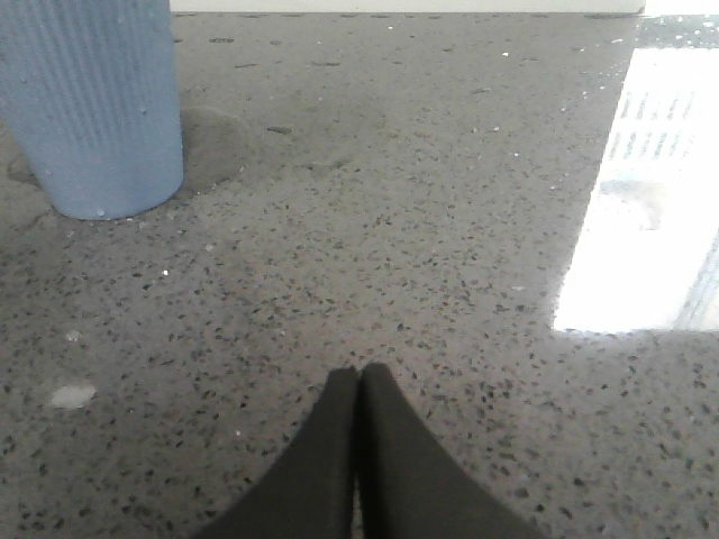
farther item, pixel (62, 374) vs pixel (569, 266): pixel (569, 266)
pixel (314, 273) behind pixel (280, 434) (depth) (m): 0.05
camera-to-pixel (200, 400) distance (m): 0.16
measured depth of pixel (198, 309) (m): 0.19
